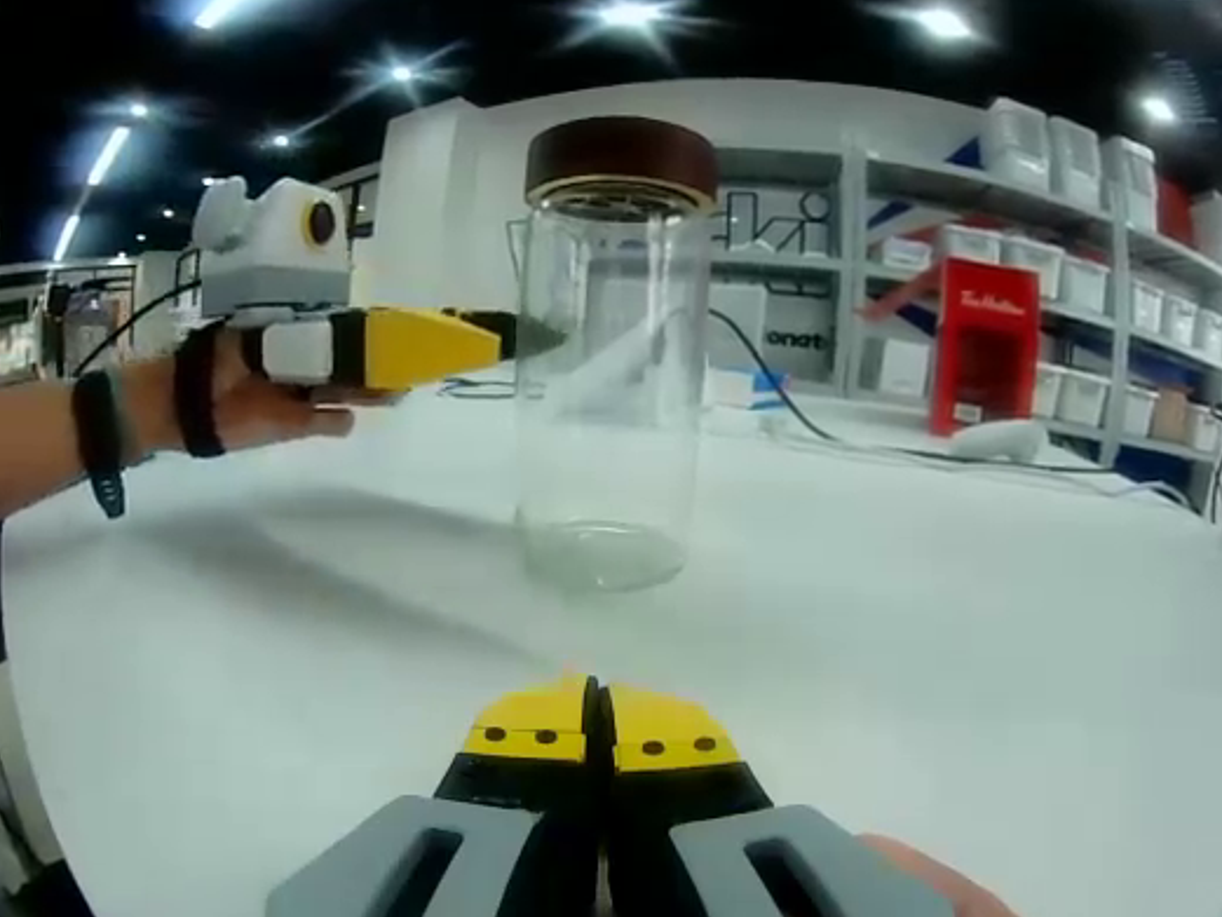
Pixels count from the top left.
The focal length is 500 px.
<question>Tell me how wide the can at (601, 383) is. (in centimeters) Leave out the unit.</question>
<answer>7.2</answer>
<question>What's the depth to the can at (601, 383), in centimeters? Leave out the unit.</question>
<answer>17.3</answer>
